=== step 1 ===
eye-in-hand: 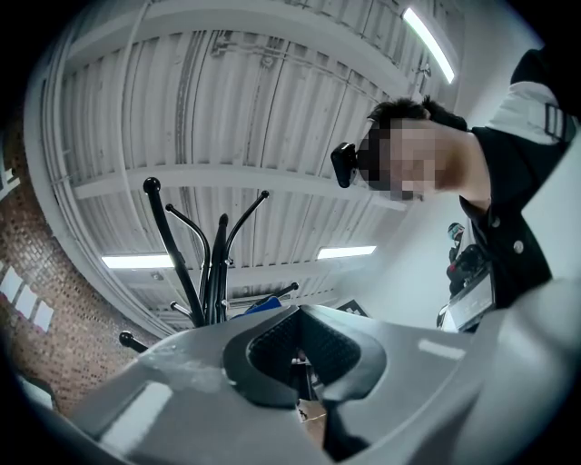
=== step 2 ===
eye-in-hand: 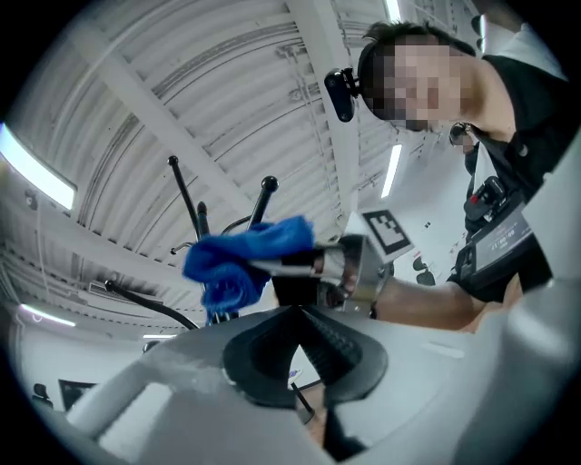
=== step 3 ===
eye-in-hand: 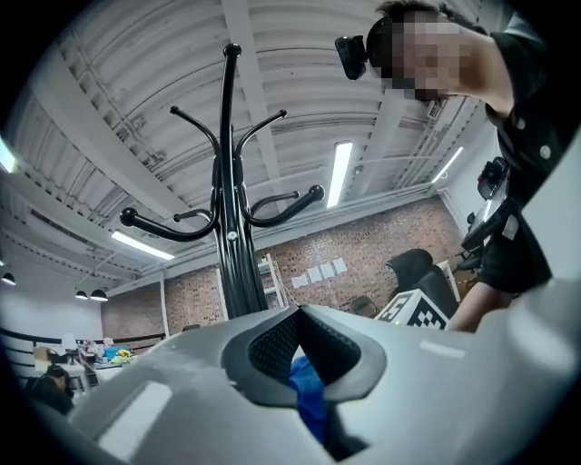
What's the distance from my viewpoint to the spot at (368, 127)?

1.58 m

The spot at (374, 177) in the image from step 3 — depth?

2.64 m

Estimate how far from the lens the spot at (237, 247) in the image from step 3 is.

0.15 m

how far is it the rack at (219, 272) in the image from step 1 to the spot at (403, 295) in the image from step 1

3.50 m

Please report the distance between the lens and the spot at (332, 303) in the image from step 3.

2.47 m

